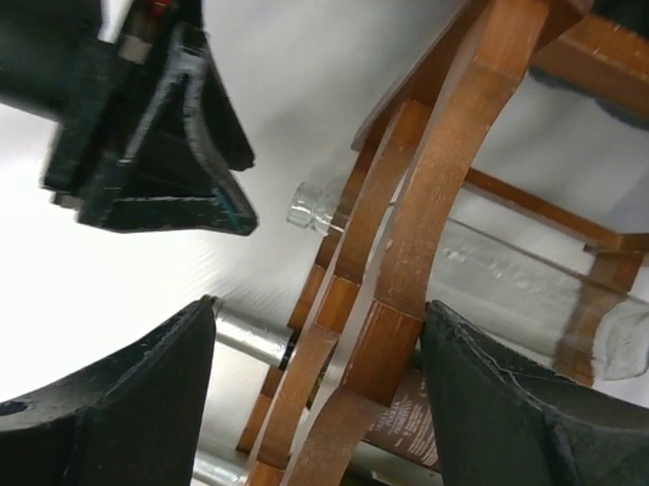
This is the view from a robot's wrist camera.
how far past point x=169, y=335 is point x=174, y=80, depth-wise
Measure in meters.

Approx. 0.066 metres

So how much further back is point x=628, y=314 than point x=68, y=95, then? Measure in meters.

Approx. 0.227 metres

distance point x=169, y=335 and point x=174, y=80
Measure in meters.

Approx. 0.101 metres

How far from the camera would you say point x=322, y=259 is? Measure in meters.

Approx. 0.367 metres

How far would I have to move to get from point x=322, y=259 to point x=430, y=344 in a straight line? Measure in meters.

Approx. 0.235 metres

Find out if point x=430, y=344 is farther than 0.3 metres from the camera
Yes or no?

No

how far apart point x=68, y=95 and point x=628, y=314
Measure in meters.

Approx. 0.421 metres

